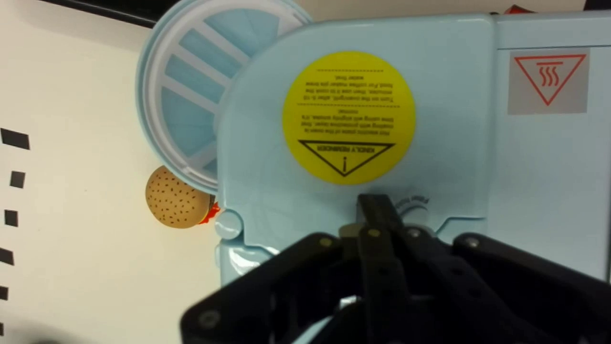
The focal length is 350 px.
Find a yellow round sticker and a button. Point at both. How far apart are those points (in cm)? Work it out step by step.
Yellow round sticker: pixel (348, 117), depth ≈ 17.3 cm
Button: pixel (414, 215), depth ≈ 17.3 cm
Difference across the image ≈ 5.9 cm
Depth difference = 17.3 - 17.3 = 0.0 cm
Distance = sqrt(difference across the image^2 + depth difference^2) = sqrt(5.9^2 + 0.0^2) = 5.9 cm
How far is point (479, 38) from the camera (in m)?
0.164
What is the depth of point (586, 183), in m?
0.171
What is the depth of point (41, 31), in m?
0.403
